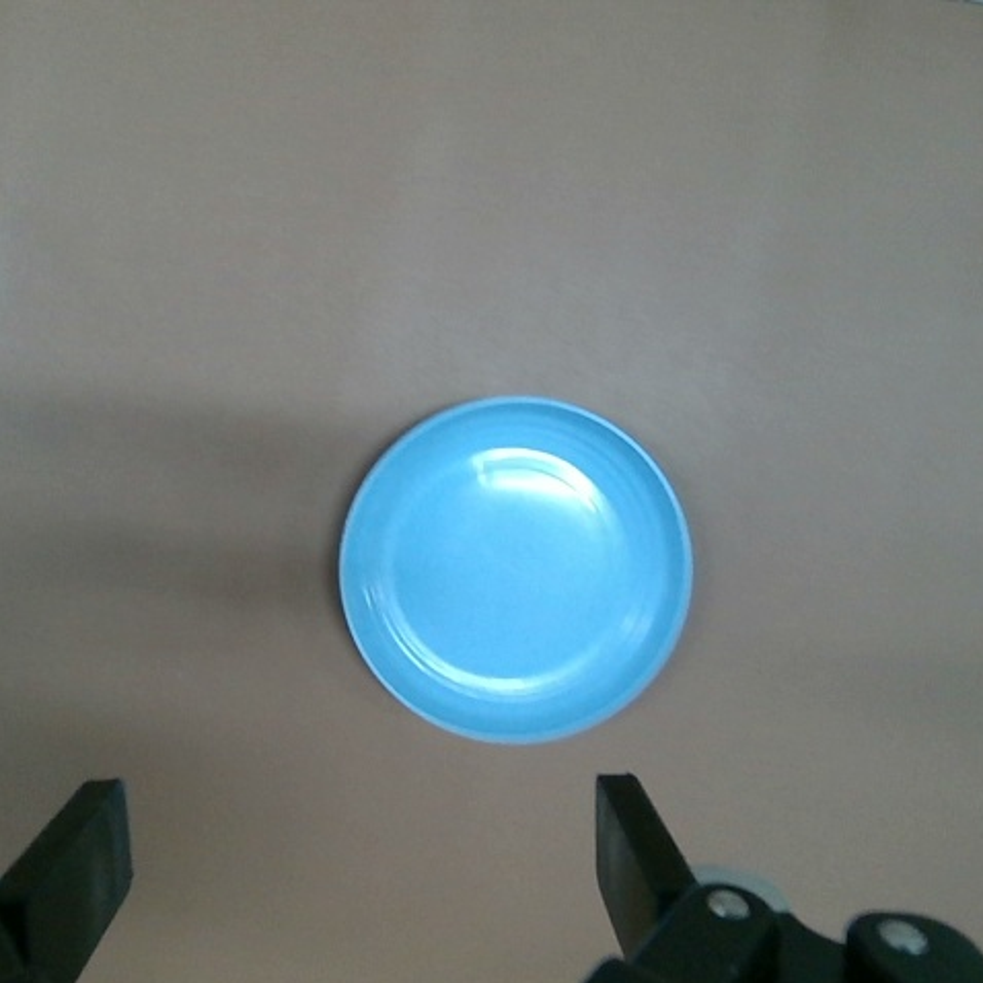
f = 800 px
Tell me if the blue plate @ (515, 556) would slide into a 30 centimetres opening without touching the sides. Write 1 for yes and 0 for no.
1
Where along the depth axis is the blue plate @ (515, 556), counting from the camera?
That's 46.5 centimetres.
